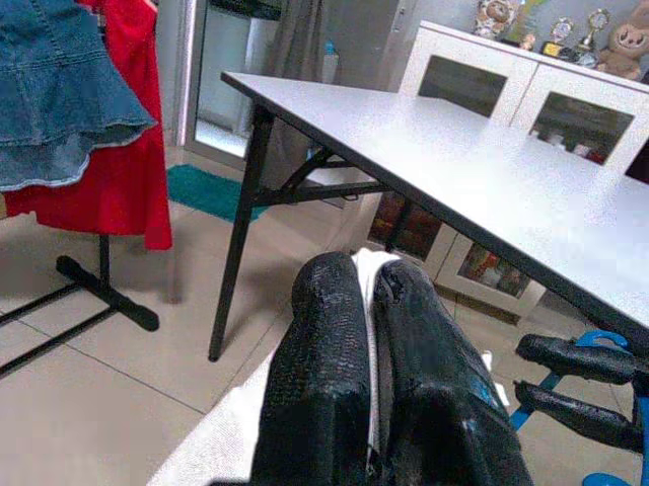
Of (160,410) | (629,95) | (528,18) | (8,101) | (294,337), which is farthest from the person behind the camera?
(528,18)

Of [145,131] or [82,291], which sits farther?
[82,291]

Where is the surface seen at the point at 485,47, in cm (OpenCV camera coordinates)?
(43.1, -55.1, 113.7)

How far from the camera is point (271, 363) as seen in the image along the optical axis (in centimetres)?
6.9

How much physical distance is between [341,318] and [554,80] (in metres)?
1.282

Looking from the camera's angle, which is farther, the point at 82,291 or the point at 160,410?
the point at 82,291

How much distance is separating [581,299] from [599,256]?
10.6 cm

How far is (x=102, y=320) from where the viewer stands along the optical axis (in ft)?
3.341

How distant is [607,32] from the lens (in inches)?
50.96

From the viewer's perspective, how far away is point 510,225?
1.491 ft

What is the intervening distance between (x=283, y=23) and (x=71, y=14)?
1.019 meters

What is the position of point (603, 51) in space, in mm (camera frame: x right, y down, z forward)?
(873, -622, 1310)

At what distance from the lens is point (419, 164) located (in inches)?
21.73

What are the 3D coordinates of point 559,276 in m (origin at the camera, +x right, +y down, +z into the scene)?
(0.213, 0.029, 0.382)

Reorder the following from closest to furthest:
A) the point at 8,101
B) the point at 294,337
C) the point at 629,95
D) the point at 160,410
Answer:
the point at 294,337 < the point at 8,101 < the point at 160,410 < the point at 629,95

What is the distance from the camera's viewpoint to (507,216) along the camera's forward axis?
474 mm

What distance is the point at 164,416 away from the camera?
86.4 centimetres

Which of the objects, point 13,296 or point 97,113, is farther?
point 13,296

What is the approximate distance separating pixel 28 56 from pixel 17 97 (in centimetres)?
6.7

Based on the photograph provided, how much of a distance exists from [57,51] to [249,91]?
30.8cm

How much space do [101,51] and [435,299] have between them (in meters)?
0.780

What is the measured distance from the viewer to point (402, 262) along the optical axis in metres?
0.092

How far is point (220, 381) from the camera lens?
37.97 inches
